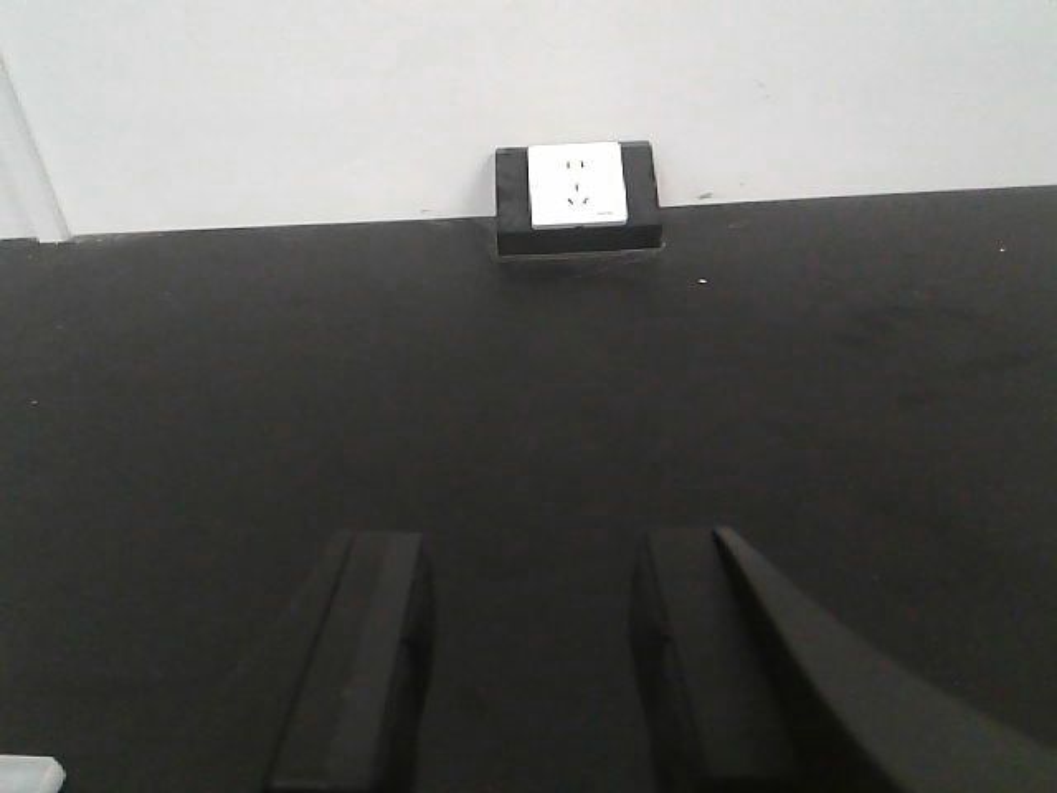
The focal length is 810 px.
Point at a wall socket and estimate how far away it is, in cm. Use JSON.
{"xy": [578, 189], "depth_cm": 74.1}
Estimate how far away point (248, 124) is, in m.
0.759
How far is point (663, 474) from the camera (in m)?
0.497
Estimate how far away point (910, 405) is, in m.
0.540
